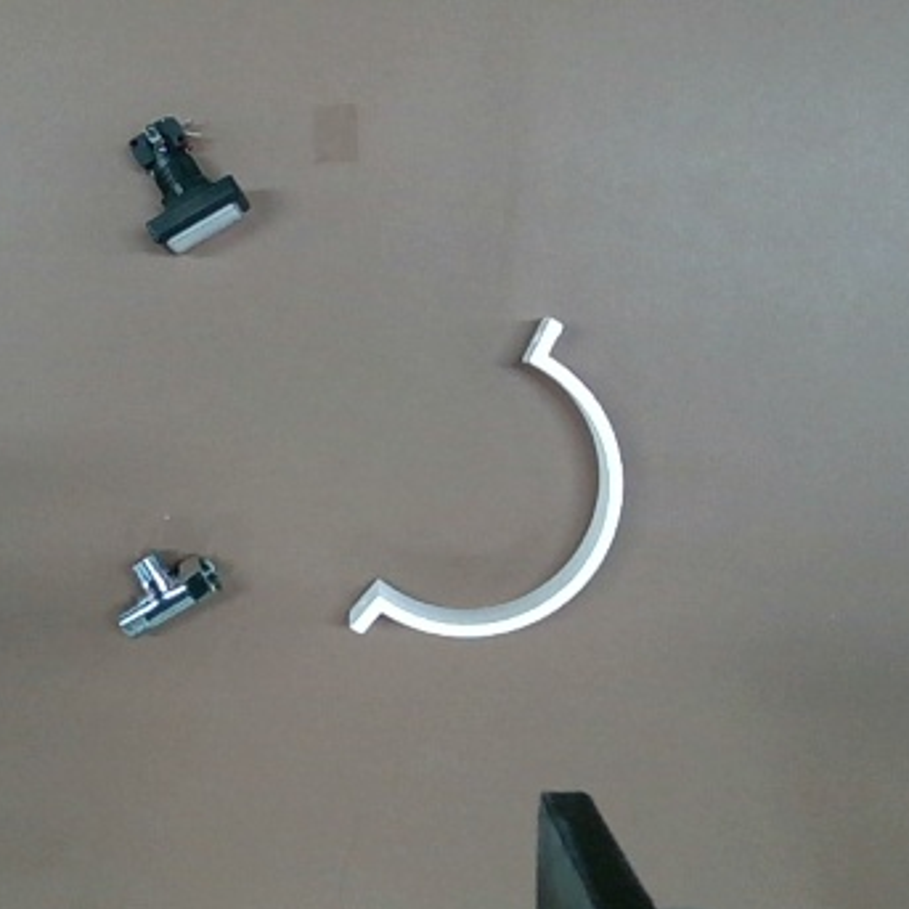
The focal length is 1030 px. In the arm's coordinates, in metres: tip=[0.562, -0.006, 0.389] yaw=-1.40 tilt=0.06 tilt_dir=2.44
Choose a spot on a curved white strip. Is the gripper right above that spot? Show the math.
Curved white strip: pixel (382, 600)
Spot straight below the gripper: (322, 452)
Gap right in the picture ~ 0.032 m
Gap up in the picture ~ -0.079 m
Picture right, in the arm's axes = (cos(yaw), sin(yaw)) = (cos(-1.40), sin(-1.40)) = (0.170, -0.985)
Picture up, in the arm's axes = (-sin(yaw), cos(yaw)) = (0.985, 0.170)
Move = gap right * picture right + gap up * picture up = 0.032 * (0.170, -0.985) + (-0.079) * (0.985, 0.170) = (-0.072, -0.045) m
Target = tip + move = (0.562, -0.006) + (-0.072, -0.045) = (0.490, -0.051) m
Length of the move = sqrt((-0.072)**2 + (-0.045)**2) = 0.085 m
Lined up (within 0.02 m)? 0.085 >= 0.02, so no
